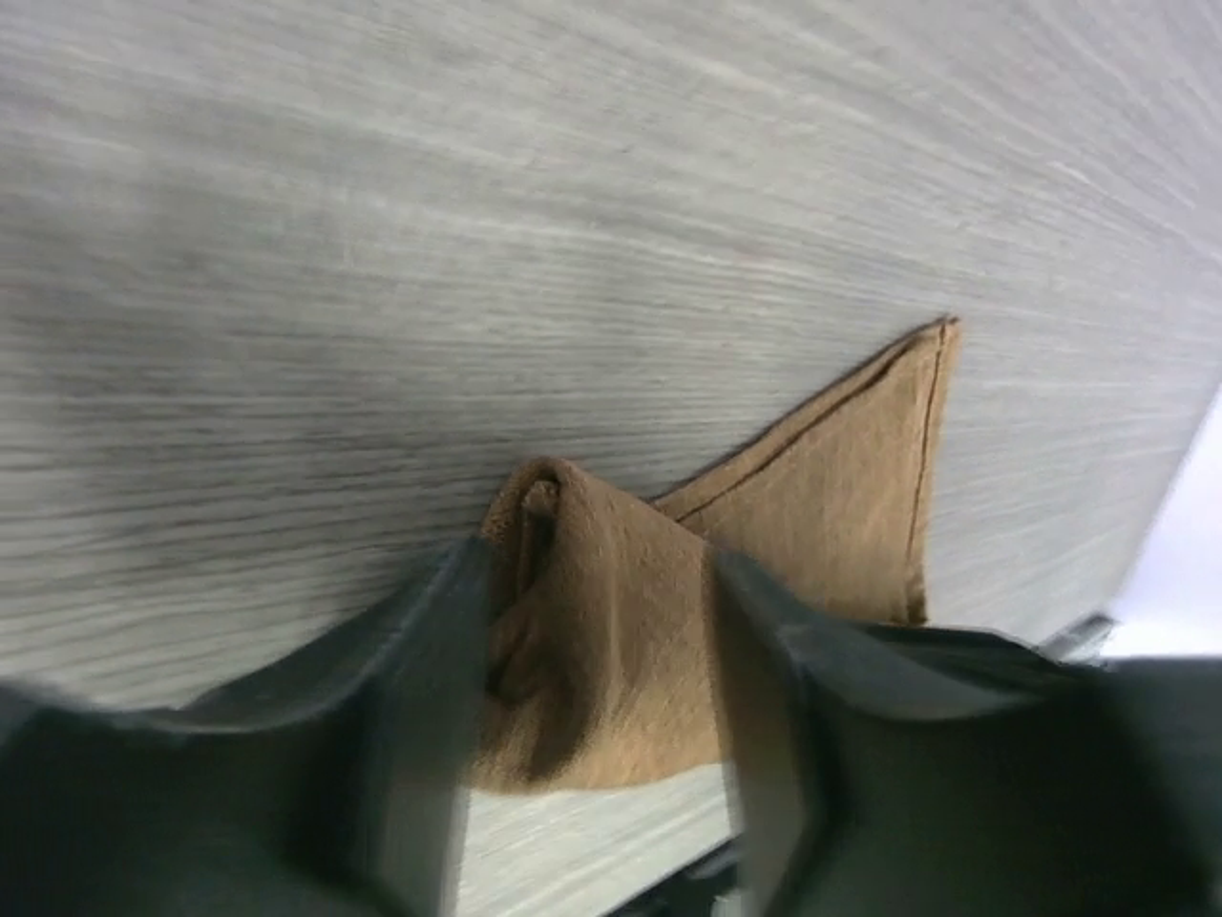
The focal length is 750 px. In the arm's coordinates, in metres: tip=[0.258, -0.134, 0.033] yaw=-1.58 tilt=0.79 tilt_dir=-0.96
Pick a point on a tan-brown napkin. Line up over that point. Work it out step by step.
Tan-brown napkin: pixel (600, 696)
Where the gripper would land: (585, 547)
Gap right in the picture: about -0.008 m
Gap up in the picture: about -0.024 m
Picture right, in the arm's axes = (cos(yaw), sin(yaw)) = (cos(-1.58), sin(-1.58)) = (-0.009, -1.000)
Picture up, in the arm's axes = (-sin(yaw), cos(yaw)) = (1.000, -0.009)
Move = gap right * picture right + gap up * picture up = -0.008 * (-0.009, -1.000) + (-0.024) * (1.000, -0.009) = (-0.024, 0.008) m
New position = tip + move = (0.258, -0.134) + (-0.024, 0.008) = (0.234, -0.126) m
Distance to move = sqrt((-0.024)^2 + 0.008^2) = 0.025 m
Lined up already (within 0.02 m)? 0.025 >= 0.02, so no
